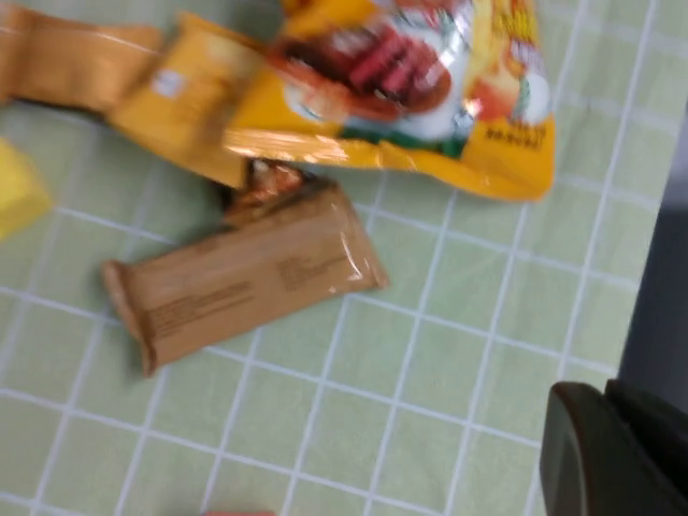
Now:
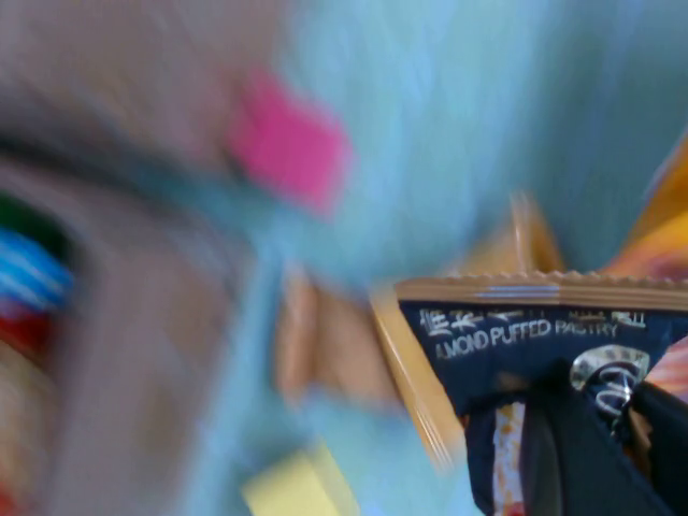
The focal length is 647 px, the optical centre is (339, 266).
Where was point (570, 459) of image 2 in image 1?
on the gripper
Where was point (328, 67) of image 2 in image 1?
out of view
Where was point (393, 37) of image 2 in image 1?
out of view
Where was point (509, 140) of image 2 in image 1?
out of view
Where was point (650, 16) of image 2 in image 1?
out of view
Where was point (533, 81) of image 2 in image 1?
out of view
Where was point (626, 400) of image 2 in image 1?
on the gripper
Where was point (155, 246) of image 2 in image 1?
out of view
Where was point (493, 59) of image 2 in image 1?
out of view
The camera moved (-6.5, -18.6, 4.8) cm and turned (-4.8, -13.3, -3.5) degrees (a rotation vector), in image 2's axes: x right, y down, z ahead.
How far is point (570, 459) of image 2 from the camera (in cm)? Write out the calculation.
In image 1: it moves with the camera, so can't triangulate
Depth by eye ≈ 8.6 cm
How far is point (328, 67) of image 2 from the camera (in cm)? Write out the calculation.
In image 1: out of view, so can't triangulate
Depth by eye ≈ 37.8 cm
